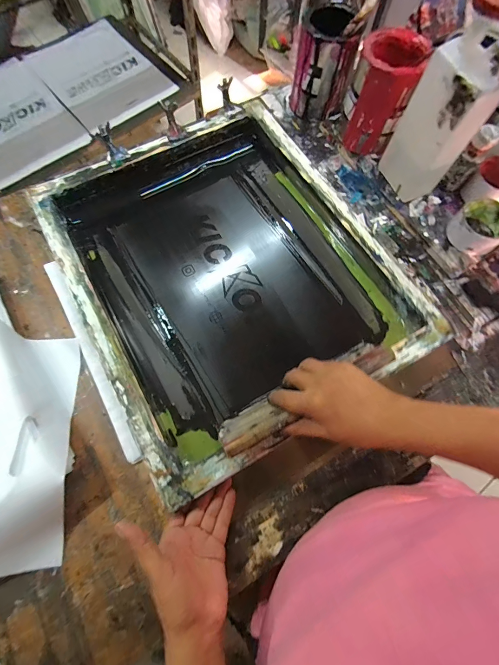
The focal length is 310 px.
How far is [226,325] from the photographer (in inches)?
19.38

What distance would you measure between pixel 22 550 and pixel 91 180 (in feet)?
1.835

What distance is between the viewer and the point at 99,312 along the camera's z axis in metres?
0.459

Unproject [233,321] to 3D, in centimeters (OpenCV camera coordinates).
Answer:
(-2.5, -1.8, 49.5)

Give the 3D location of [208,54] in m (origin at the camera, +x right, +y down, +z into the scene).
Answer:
(-0.260, -1.779, 1.999)

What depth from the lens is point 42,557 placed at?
1.299 feet

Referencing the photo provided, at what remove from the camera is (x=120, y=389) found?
41.9 cm

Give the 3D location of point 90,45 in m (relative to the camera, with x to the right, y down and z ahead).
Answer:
(-0.632, -1.141, 1.240)

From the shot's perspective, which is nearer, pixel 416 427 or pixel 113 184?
pixel 416 427

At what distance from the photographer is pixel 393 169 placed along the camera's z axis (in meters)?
0.555

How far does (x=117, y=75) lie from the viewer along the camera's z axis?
3.909 feet

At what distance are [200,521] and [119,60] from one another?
1589 millimetres

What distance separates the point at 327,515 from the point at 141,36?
1.868 meters

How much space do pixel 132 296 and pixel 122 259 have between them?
0.240ft

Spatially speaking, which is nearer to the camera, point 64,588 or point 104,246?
point 64,588

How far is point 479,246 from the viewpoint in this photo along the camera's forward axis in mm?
521

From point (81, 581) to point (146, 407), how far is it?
0.749ft

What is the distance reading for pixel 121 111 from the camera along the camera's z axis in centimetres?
112.3

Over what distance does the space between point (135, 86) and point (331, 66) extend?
2.989ft

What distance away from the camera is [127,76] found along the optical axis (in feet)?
3.910

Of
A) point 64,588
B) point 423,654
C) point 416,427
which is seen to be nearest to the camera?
point 423,654

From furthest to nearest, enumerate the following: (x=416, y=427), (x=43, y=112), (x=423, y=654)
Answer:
1. (x=43, y=112)
2. (x=416, y=427)
3. (x=423, y=654)

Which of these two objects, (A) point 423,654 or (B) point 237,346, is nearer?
(A) point 423,654
